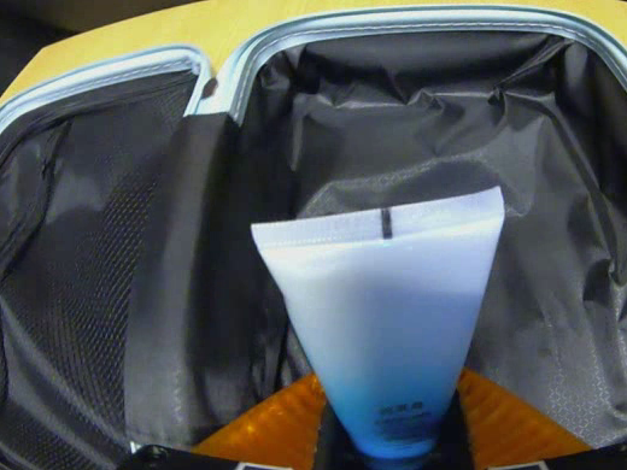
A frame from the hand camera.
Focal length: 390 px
The camera sees point (162, 286) at a depth of 13.2cm.
The camera sees point (381, 251) at a depth of 6.5cm.
The camera sees the pale tube at (385, 311) at a depth of 7.2cm.
The camera sees point (72, 166) at a depth of 20.6cm.
The camera sees point (525, 446) at a depth of 7.5cm.
The camera sees point (150, 74) at a depth of 20.7cm.
Relative to the camera, point (403, 259) sits at a depth of 6.5cm.
Relative to the camera, point (341, 427) sits at a depth of 11.0cm.
